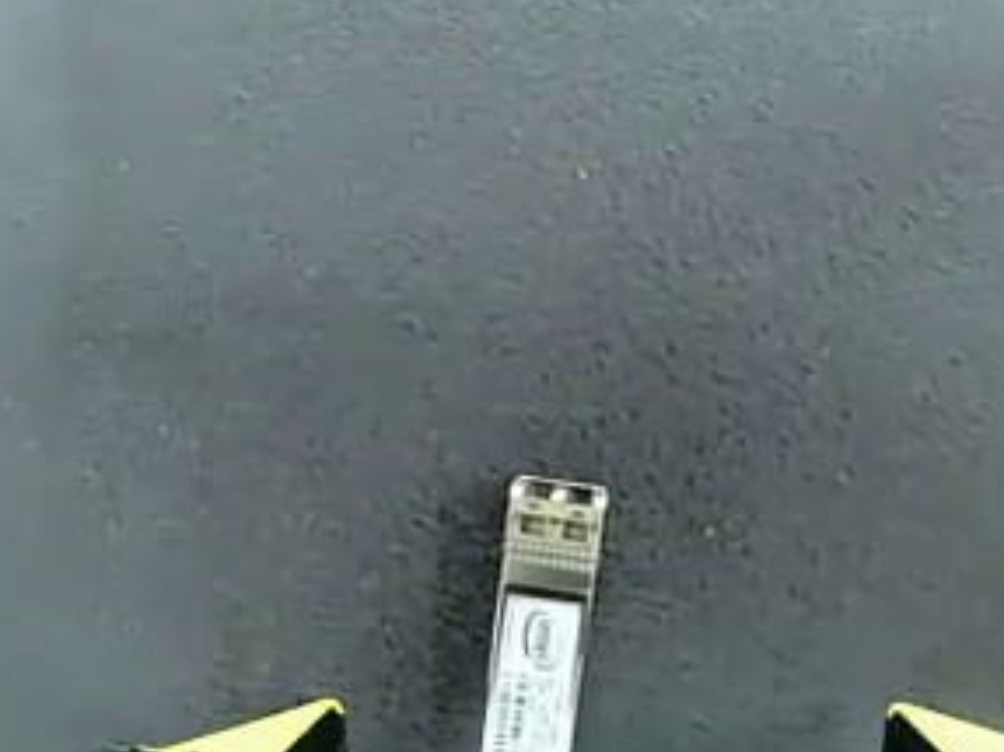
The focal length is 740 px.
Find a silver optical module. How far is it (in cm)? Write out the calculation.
Pixel: (550, 554)
Edges: (495, 650), (581, 662)
Span in the image = sqrt((581 - 495)^2 + (662 - 650)^2) = 87 px
Actual span ≈ 1.3 cm
Depth = focal length * actual span / span in the image = 740 * 1.3 / 87 = 11.1 cm
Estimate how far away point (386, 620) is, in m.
0.114
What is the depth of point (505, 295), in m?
0.118
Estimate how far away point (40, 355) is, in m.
0.116
